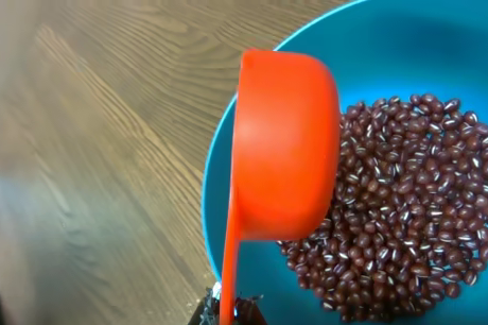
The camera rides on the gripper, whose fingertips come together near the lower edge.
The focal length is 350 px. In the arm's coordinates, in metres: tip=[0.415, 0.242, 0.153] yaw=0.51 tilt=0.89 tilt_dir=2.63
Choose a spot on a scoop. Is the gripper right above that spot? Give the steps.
Scoop: at (286, 118)
Where the gripper would land: (346, 307)
Offset right in the image: about 0.021 m (measured in the arm's xy plane; from this camera angle, the point appears left of the landing spot)
Offset up in the image: about 0.051 m
Image right, in the arm's axes = (cos(yaw), sin(yaw)) = (cos(0.51), sin(0.51)) = (0.873, 0.488)
Image up, in the arm's axes = (-sin(yaw), cos(yaw)) = (-0.488, 0.873)
Move = offset right * image right + offset up * image up = 0.021 * (0.873, 0.488) + 0.051 * (-0.488, 0.873) = (-0.007, 0.055) m
Goal = tip + move = (0.415, 0.242) + (-0.007, 0.055) = (0.408, 0.297) m
Length of the move = sqrt((-0.007)^2 + 0.055^2) = 0.055 m
Lined up (within 0.02 m)? 0.055 >= 0.02, so no
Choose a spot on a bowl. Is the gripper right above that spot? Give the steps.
Bowl: at (485, 52)
Where the gripper would land: (346, 307)
Offset right in the image: about 0.077 m
Offset up in the image: about 0.107 m
Image right, in the arm's axes = (cos(yaw), sin(yaw)) = (cos(0.51), sin(0.51)) = (0.873, 0.488)
Image up, in the arm's axes = (-sin(yaw), cos(yaw)) = (-0.488, 0.873)
Move = offset right * image right + offset up * image up = 0.077 * (0.873, 0.488) + 0.107 * (-0.488, 0.873) = (0.015, 0.131) m
Goal = tip + move = (0.415, 0.242) + (0.015, 0.131) = (0.430, 0.373) m
Length of the move = sqrt(0.015^2 + 0.131^2) = 0.132 m
Lined up (within 0.02 m)? 0.132 >= 0.02, so no
